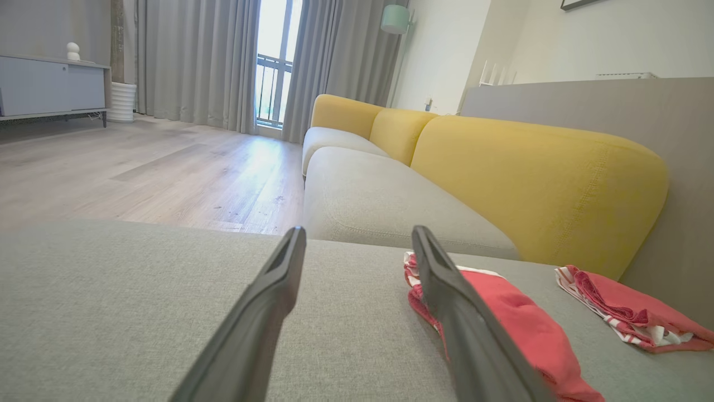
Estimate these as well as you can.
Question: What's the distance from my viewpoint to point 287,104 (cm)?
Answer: 345.2 centimetres

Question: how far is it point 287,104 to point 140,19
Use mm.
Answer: 1753 millimetres

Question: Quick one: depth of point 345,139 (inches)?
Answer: 79.5 inches

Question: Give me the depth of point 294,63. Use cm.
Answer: 330.1 centimetres

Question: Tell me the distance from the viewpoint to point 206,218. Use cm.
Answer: 119.5 centimetres

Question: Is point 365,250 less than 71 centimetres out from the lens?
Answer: Yes

